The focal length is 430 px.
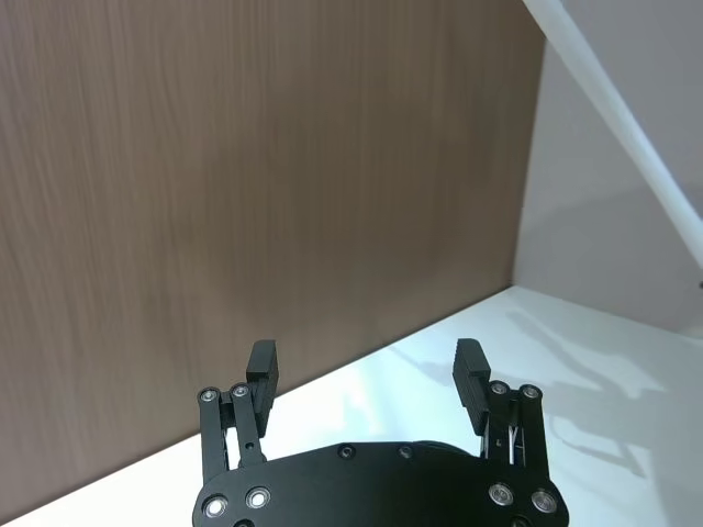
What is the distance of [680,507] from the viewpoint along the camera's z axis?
381 millimetres

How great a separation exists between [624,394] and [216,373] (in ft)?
1.642

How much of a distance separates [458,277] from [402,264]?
0.548 ft

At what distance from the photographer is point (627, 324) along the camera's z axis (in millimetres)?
745

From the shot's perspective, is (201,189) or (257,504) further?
(201,189)

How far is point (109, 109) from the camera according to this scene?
0.323m

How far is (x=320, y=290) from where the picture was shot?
52.5 centimetres

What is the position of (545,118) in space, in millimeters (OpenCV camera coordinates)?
(354, -269, 780)

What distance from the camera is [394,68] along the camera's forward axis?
1.696ft

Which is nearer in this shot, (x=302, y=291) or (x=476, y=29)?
(x=302, y=291)

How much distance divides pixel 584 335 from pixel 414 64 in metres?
0.501

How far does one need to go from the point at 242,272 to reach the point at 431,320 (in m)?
0.378

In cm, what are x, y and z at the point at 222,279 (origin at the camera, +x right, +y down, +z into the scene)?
(-12.7, 1.4, 42.8)

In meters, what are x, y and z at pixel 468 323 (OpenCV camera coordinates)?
(0.198, 0.097, 0.725)

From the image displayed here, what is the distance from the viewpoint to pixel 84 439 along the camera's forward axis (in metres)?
0.374

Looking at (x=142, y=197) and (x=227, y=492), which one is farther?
(x=142, y=197)

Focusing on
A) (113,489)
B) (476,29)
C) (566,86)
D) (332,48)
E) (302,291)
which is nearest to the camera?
(113,489)

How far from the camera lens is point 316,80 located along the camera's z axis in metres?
0.444

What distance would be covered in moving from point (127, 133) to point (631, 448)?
1.861ft

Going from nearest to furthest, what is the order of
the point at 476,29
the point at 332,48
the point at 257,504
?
the point at 257,504
the point at 332,48
the point at 476,29

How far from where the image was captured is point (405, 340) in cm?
65.4

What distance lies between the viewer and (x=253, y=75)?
39.6 cm

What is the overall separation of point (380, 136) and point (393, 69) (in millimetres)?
80
